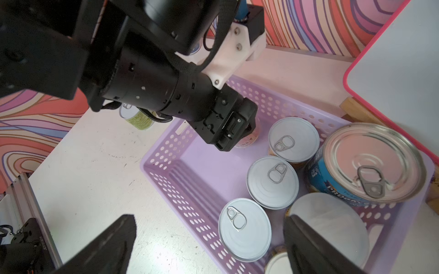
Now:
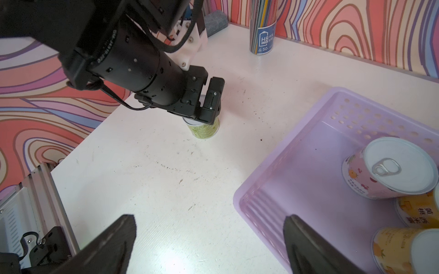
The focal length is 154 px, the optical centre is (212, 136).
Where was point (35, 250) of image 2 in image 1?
[15, 238]
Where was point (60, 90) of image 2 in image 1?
[28, 109]
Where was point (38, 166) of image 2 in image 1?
[18, 176]
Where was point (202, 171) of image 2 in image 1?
[141, 154]
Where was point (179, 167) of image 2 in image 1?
[125, 154]
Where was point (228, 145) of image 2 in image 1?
[162, 131]
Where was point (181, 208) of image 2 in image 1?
[124, 185]
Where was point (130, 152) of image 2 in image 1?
[89, 151]
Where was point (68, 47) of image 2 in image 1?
moved
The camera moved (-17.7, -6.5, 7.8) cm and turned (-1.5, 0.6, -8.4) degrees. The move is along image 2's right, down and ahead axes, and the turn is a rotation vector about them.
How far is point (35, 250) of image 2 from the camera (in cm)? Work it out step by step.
Match in image 1: (15, 238)
Lens distortion: small, but non-square pixels can throw off triangulation
Estimated depth ≈ 31.4 cm
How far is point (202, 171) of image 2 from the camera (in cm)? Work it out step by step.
Match in image 1: (141, 154)
Lens distortion: small
Without the rotation = (141, 154) rotated by (1.5, -0.6, 8.4) degrees = (138, 139)
Shift in x = 138 - 202 = -64 px
Pixels from centre = 138 - 212 = -74 px
Depth = (focal length * move right - pixels from centre * move ahead) / shift = (154 * (-17.7) - (-74) * 7.8) / (-64) = (-2725.8 - (-577.2)) / (-64) = -2148.6 / (-64) = 33.6 cm
